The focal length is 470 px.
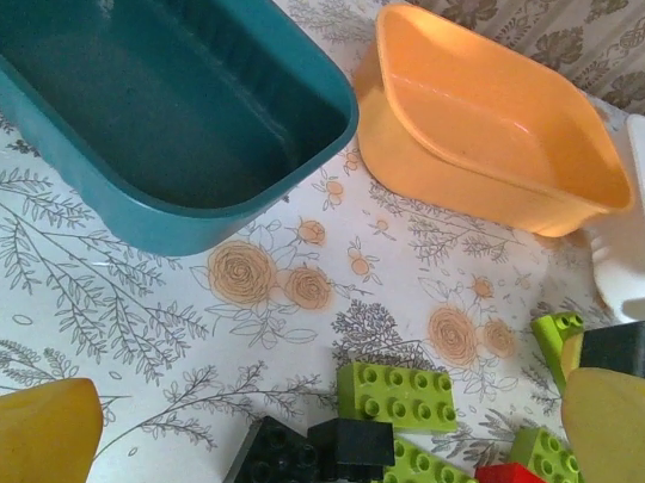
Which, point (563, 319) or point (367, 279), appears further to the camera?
point (563, 319)

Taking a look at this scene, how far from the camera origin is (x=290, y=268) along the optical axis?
0.280m

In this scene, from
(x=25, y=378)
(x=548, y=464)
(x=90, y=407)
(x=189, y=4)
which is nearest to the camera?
(x=90, y=407)

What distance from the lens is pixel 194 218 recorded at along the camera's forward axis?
19.1 cm

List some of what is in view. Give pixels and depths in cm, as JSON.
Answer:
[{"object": "lime brick", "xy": [395, 396], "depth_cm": 24.8}]

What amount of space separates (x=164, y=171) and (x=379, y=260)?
0.486 feet

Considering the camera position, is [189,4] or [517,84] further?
[517,84]

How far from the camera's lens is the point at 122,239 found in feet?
0.774

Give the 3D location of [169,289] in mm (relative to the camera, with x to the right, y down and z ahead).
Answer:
(-80, 25, 242)

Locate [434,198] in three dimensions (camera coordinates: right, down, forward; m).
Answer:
(0.083, -0.032, 0.345)

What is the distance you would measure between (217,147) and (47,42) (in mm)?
119

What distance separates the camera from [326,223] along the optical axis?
0.309 meters

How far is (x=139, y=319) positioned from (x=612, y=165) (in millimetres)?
400

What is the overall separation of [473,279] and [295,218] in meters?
0.144

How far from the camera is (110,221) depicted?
22.5 cm

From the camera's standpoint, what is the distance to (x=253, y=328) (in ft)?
0.828

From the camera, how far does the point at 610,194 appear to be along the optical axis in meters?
0.393

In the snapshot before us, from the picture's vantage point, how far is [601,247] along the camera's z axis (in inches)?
16.16
